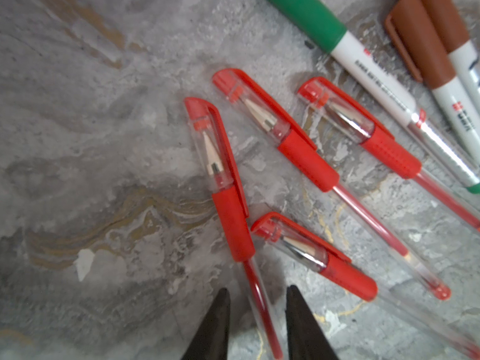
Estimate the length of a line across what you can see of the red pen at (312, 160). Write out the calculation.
Actual size ≈ 14.9 cm
Endpoints: (221, 70), (449, 296)
Size in pixels = √((449 - 221)² + (296 - 70)²) = 321 px
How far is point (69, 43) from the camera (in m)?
0.082
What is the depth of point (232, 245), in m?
0.090
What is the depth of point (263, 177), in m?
0.097
